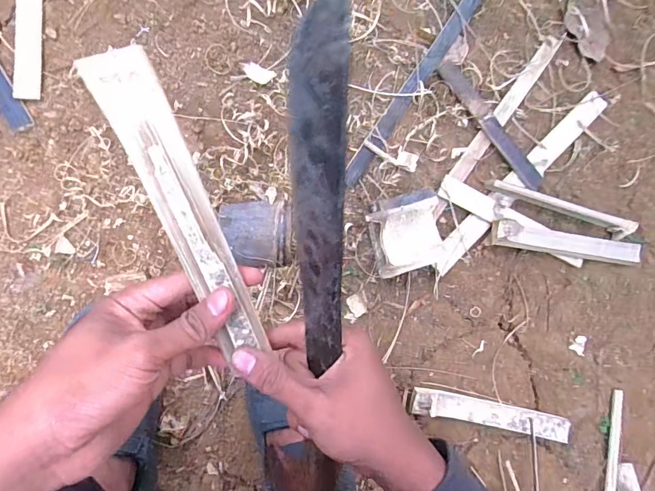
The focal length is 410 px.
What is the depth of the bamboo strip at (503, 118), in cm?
57.5
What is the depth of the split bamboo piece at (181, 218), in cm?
23.8
